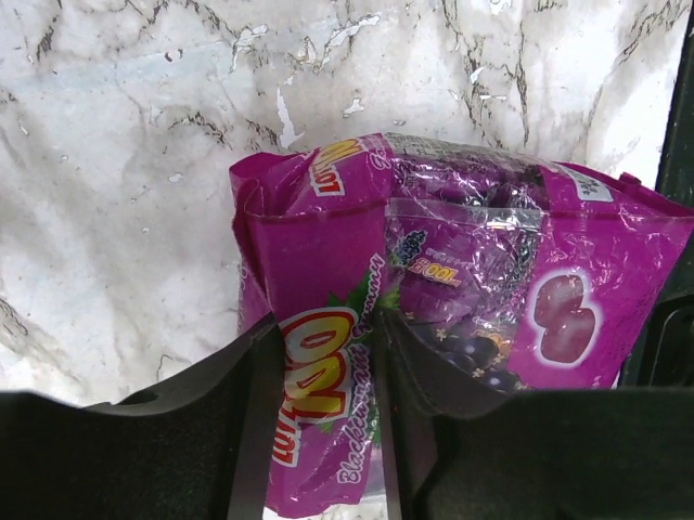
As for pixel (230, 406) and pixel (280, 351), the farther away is pixel (280, 351).
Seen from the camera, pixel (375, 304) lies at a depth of 13 centimeters.
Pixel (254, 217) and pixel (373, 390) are 7 centimeters apart.
